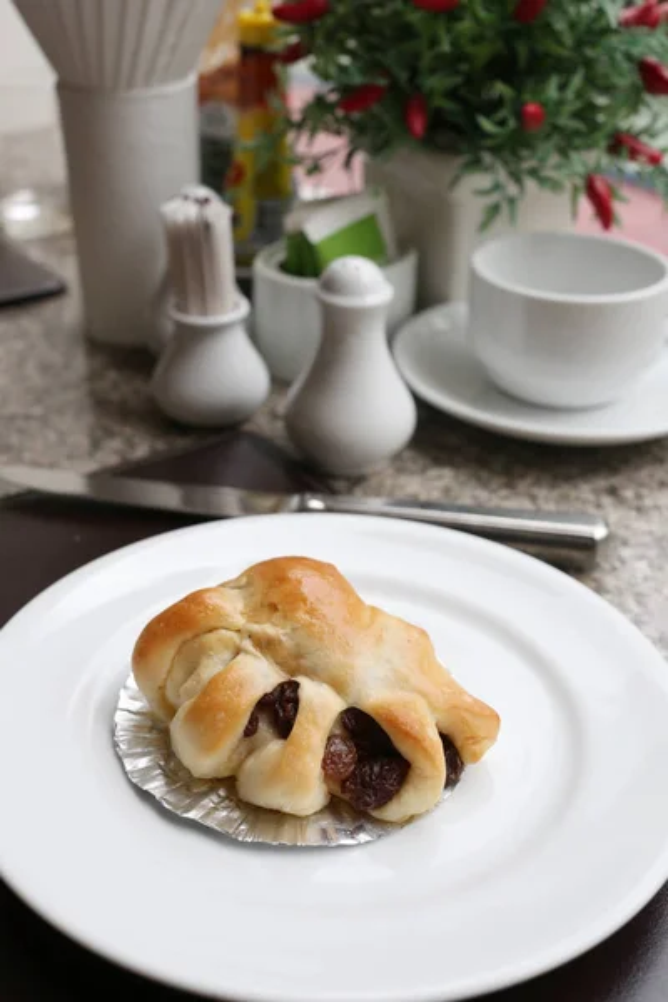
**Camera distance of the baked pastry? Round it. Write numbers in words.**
Fifty-one centimetres

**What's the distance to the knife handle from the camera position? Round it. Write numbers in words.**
Sixty-two centimetres

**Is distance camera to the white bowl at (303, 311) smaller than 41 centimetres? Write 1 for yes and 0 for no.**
0

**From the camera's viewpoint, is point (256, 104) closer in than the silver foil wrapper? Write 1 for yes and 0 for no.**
0

